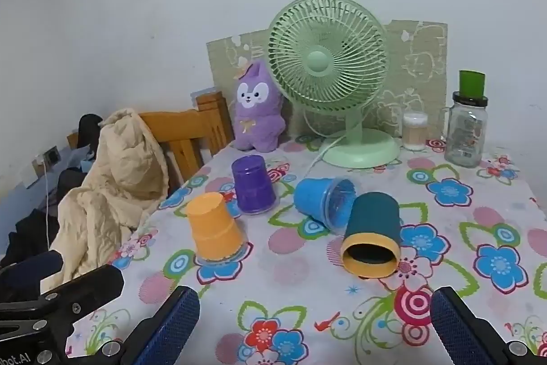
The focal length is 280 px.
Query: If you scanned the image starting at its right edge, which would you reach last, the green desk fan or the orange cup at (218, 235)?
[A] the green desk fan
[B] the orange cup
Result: [B] the orange cup
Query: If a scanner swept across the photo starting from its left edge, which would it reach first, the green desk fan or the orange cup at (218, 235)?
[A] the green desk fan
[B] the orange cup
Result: [B] the orange cup
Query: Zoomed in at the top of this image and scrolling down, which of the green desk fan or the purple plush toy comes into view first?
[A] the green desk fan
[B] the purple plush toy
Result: [A] the green desk fan
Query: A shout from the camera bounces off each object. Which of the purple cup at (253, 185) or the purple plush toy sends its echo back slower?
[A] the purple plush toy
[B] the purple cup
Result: [A] the purple plush toy
